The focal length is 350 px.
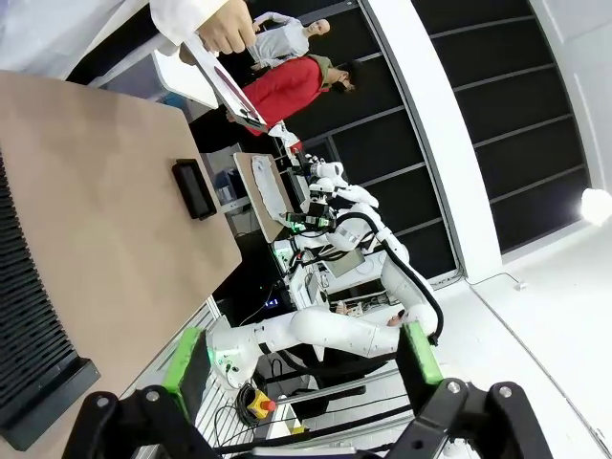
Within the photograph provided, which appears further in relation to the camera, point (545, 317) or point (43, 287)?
point (545, 317)

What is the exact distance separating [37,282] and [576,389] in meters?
3.611

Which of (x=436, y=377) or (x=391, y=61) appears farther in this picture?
(x=391, y=61)

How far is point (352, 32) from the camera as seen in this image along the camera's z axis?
4347 mm

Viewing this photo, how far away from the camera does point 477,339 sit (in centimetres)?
367.5

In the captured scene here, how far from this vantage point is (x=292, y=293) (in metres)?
2.149

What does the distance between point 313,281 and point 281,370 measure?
99.9cm

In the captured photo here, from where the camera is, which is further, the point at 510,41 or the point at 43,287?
the point at 510,41

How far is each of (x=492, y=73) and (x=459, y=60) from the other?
56.5 centimetres

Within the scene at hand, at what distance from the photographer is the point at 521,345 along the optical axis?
315.9cm

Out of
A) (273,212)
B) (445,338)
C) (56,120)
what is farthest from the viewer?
(445,338)

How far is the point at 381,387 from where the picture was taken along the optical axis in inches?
139.07

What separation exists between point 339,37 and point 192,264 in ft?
15.129

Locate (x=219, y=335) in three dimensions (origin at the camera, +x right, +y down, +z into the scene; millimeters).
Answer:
(-276, 321, 1052)

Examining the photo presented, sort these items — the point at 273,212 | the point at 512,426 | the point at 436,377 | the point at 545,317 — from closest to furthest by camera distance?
the point at 512,426 → the point at 436,377 → the point at 273,212 → the point at 545,317

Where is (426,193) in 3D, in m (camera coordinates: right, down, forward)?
(1.818, -0.615, 4.977)

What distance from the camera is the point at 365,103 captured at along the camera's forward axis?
4678 mm

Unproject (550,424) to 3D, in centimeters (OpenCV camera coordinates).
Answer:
(205.1, 159.1, 206.9)

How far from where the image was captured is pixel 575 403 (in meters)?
2.087

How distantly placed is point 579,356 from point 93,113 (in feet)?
13.078

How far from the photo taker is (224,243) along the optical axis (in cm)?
112.2

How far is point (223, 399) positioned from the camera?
98.1 centimetres

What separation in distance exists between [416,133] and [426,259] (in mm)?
1967
